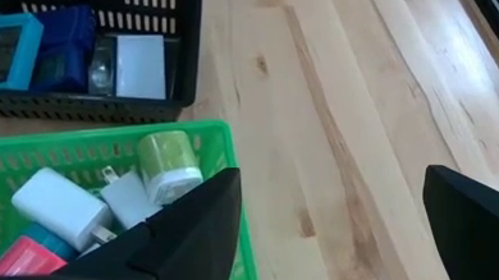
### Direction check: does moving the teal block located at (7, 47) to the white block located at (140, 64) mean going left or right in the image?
Right.

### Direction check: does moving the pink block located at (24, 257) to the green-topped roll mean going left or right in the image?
Right.

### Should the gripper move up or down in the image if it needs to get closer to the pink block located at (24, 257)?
Down.

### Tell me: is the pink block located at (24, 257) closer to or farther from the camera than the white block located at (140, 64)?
Closer.

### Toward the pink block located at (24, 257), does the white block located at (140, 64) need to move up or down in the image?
Down.

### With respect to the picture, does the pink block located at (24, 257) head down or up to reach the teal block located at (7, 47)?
Up.

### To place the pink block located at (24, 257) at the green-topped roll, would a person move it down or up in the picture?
Up.

